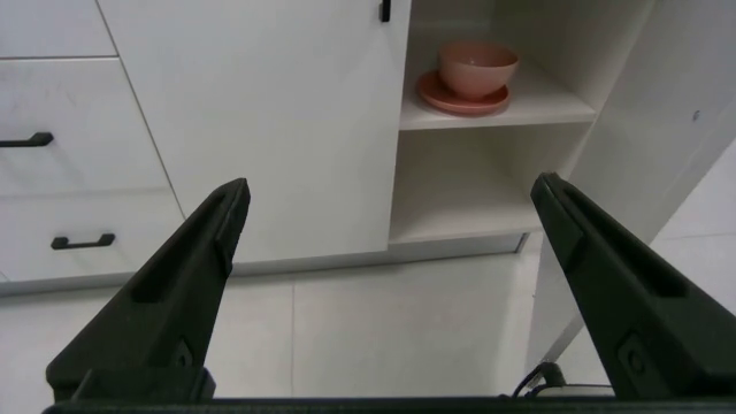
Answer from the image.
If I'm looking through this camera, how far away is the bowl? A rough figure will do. 641 millimetres.
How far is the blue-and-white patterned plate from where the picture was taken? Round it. Not in the image.
